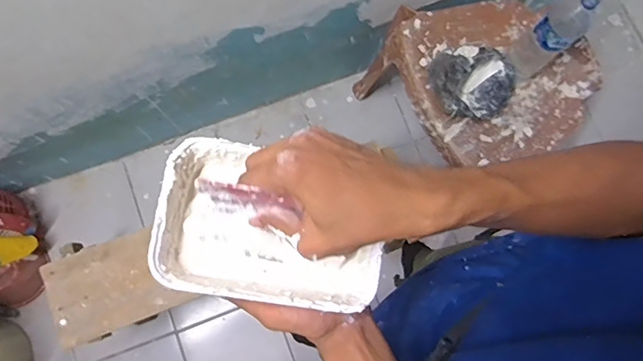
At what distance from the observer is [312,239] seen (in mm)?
297

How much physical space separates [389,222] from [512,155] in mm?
915

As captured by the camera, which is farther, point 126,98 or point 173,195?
point 126,98

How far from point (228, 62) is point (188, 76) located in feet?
0.338

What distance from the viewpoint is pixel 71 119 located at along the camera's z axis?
3.666 feet

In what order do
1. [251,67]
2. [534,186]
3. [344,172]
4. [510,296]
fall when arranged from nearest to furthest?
[344,172], [534,186], [510,296], [251,67]

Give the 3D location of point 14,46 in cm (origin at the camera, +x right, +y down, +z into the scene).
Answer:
(-53.3, -23.2, 81.3)

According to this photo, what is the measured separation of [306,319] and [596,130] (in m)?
1.588

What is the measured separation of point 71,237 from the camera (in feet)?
4.444

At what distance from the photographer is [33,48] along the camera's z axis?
83.4 cm

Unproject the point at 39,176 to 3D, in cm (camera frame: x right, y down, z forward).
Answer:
(-80.3, -1.1, 133.2)

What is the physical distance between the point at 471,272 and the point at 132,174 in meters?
1.122

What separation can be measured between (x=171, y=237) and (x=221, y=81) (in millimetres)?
897

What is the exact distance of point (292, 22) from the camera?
1072 mm

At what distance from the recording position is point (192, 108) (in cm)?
129.4

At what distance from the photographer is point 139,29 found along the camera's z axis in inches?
35.05

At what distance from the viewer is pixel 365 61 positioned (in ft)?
4.648

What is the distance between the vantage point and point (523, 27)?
1.178 meters

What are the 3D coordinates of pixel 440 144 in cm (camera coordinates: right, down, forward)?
(27.5, -8.4, 108.4)

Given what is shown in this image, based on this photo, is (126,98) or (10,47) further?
(126,98)

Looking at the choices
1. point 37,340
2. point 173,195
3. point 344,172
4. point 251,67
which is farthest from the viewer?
point 37,340

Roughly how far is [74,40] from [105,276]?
0.452 meters

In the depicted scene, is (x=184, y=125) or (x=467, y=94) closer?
(x=467, y=94)
